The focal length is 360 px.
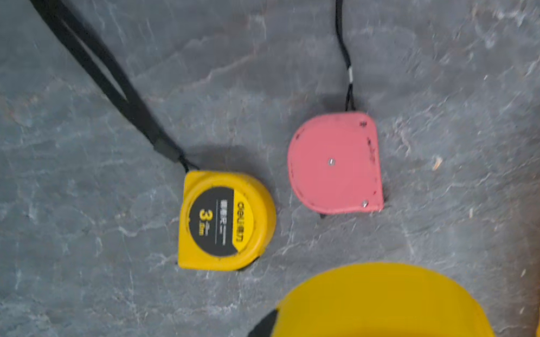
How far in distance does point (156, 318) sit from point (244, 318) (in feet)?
0.189

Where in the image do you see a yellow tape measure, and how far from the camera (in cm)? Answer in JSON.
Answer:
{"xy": [373, 317], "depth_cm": 6.5}

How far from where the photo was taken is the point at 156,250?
270mm

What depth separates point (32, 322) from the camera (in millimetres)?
290

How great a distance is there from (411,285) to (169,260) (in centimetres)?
22.0

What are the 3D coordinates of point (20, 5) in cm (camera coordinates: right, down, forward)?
(-15.1, -9.7, 29.2)

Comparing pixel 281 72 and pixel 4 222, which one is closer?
pixel 281 72

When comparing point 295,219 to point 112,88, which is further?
point 112,88

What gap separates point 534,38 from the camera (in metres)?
0.209

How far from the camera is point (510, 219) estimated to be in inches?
8.32

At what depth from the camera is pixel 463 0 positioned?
0.726ft

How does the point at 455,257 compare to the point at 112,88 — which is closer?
the point at 455,257

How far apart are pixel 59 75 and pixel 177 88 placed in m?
0.075

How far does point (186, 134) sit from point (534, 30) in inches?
9.54

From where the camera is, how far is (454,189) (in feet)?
0.726

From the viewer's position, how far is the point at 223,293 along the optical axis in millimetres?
259

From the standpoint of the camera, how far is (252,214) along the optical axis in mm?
225

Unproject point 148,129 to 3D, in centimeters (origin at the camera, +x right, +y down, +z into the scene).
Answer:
(-7.3, -2.3, 26.8)
